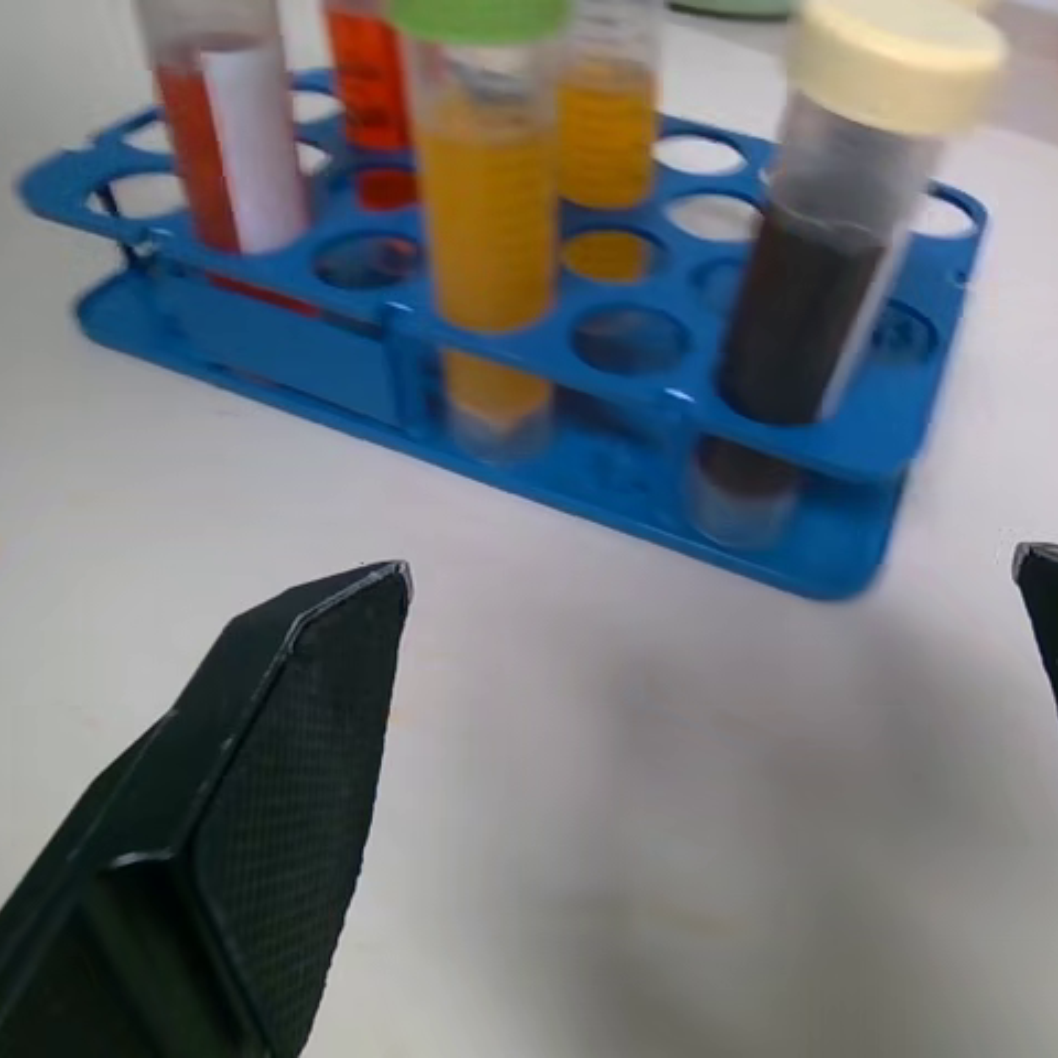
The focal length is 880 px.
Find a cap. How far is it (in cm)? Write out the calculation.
Position in the image: (907, 67)
Endpoints: (790, 68), (1003, 68)
Size in pixels = 1003 - 790 = 213 px
Actual size ~ 3.2 cm
Depth = focal length * actual size / size in pixels = 880 * 3.2 / 213 = 13.2 cm
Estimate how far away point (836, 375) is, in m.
0.174
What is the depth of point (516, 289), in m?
0.191
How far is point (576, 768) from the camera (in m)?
0.172
